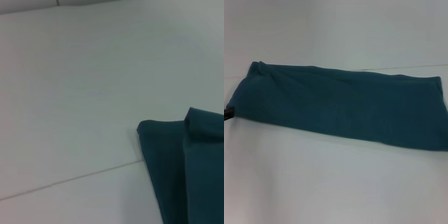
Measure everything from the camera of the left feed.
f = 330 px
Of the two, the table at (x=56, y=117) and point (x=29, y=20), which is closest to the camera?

table at (x=56, y=117)

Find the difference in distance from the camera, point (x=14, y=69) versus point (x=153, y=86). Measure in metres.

0.08

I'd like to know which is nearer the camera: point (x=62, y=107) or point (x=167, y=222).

point (x=167, y=222)

